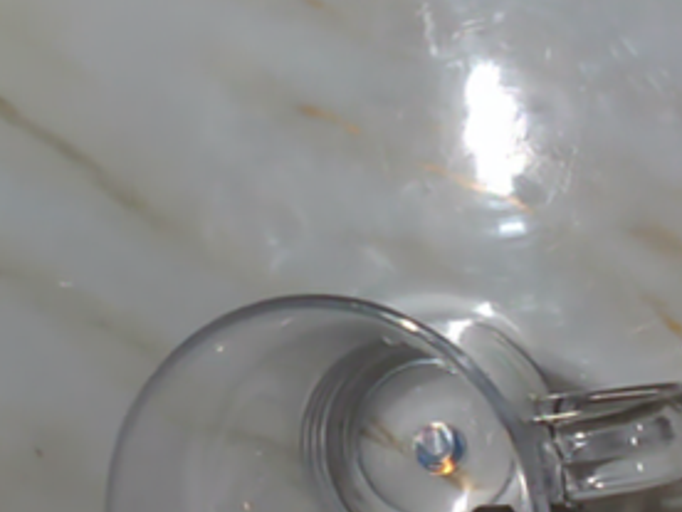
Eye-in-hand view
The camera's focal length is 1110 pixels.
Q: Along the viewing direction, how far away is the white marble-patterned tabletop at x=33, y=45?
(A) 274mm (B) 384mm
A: (B)
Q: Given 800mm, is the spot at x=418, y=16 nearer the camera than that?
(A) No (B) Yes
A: (B)
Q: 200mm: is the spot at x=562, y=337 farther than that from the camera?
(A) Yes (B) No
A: (A)
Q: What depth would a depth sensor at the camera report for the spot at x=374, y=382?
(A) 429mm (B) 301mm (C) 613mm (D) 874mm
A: (B)
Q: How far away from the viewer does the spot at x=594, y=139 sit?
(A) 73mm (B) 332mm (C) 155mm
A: (B)
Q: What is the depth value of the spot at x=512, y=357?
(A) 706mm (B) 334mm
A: (B)
